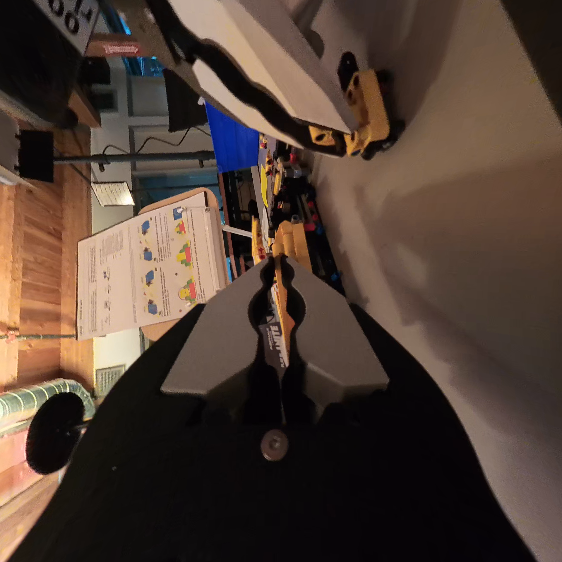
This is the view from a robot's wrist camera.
Question: What's the camera's distance to the surface at (x=5, y=381) in centimeters?
Answer: 225 centimeters

Question: What's the camera's distance to the surface at (x=552, y=300) in centimeters?
Answer: 7 centimeters

Question: What's the camera's distance to the surface at (x=232, y=179) in centimeters?
Answer: 210 centimeters

